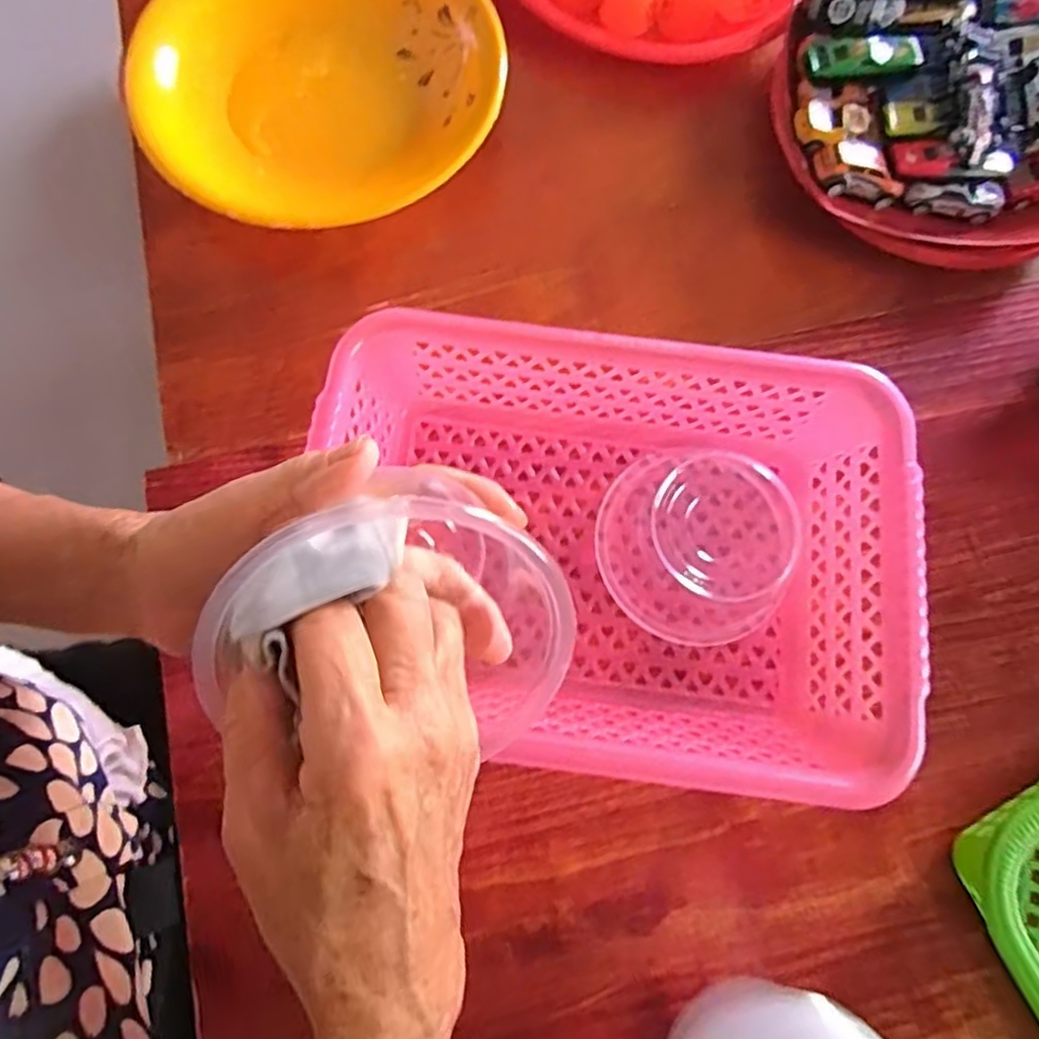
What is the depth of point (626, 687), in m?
0.333
